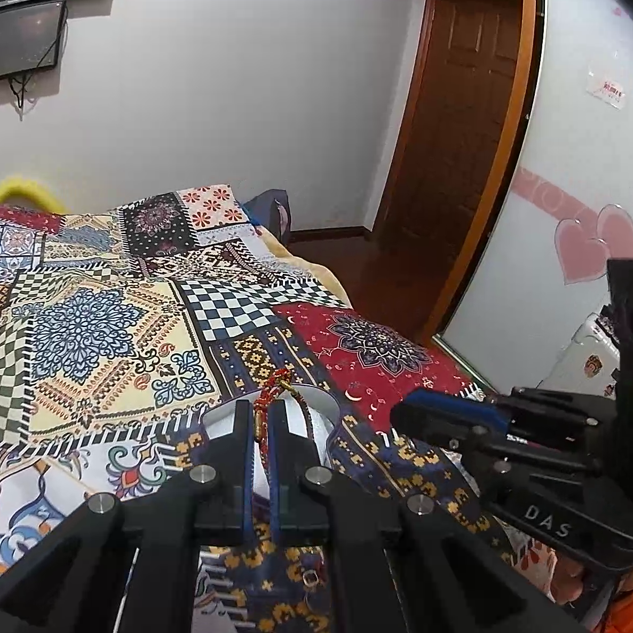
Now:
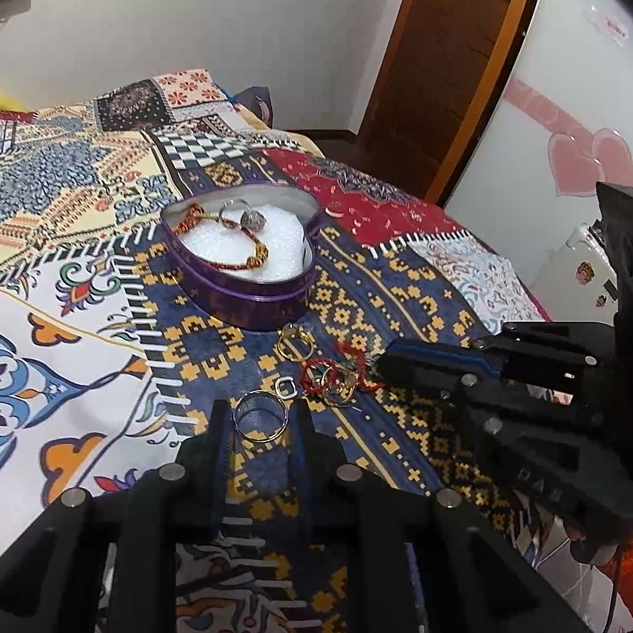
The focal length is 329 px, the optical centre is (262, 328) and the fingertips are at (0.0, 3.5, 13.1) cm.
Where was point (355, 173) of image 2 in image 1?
[374, 337]
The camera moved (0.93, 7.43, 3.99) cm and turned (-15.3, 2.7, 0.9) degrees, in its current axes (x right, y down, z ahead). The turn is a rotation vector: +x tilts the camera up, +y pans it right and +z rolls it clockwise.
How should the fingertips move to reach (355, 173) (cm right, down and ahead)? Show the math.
Match in image 1: (374, 337)
Lens distortion: too large to triangulate
Estimated depth ≈ 29.6 cm
Right of the camera ≈ 9.4 cm
Down from the camera ≈ -15.6 cm
Offset = (right, down, depth) − fingertips = (9.4, -15.6, 29.6) − (0.0, 3.5, 13.1) = (9.4, -19.1, 16.5) cm
Between the fingers? no
